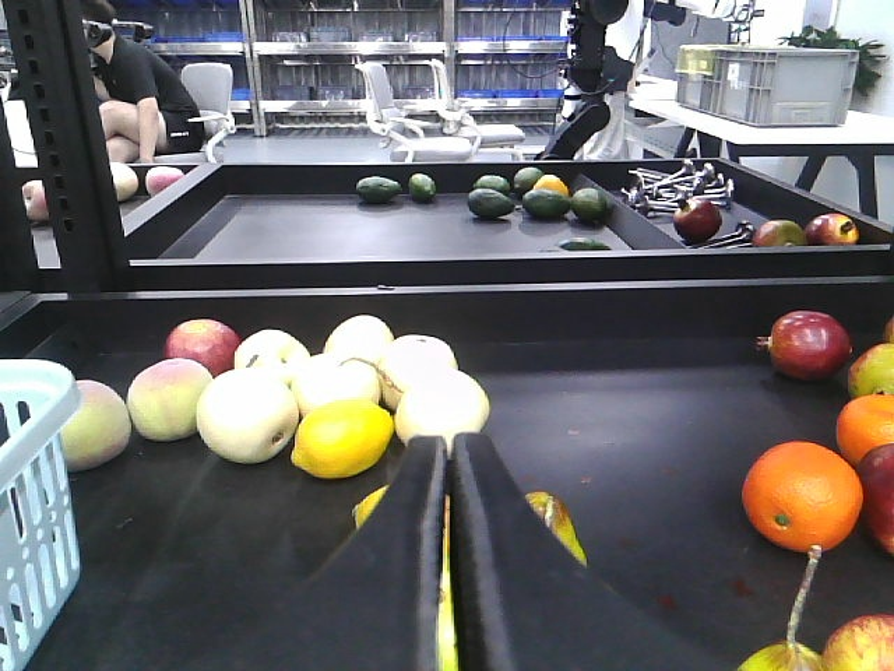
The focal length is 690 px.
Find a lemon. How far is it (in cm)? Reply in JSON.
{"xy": [342, 436], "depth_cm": 57.7}
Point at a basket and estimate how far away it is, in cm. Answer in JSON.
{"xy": [42, 509], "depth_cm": 42.3}
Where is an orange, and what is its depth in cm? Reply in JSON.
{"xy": [802, 492], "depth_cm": 48.5}
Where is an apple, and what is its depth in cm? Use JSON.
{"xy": [94, 436], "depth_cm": 59.7}
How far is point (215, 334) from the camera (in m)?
0.73
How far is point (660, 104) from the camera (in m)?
2.75
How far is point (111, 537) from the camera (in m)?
0.53
